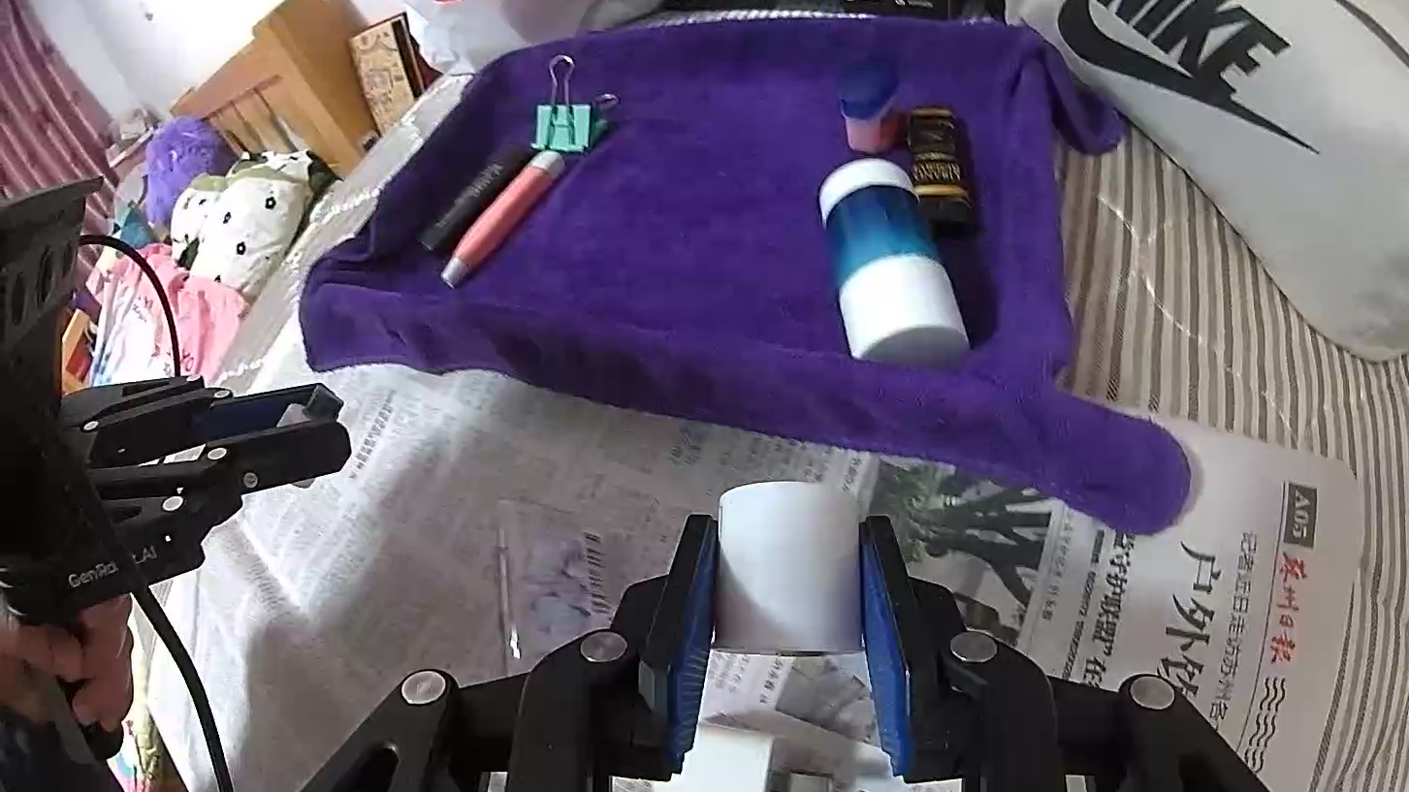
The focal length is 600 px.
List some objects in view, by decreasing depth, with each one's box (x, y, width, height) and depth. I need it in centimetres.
- teal binder clip: [534, 54, 84, 100]; 29.1 cm
- pink pen: [441, 151, 124, 136]; 27.0 cm
- purple towel: [301, 19, 889, 513]; 23.6 cm
- small black bottle: [907, 107, 70, 128]; 23.6 cm
- clear plastic packet: [496, 500, 122, 173]; 15.9 cm

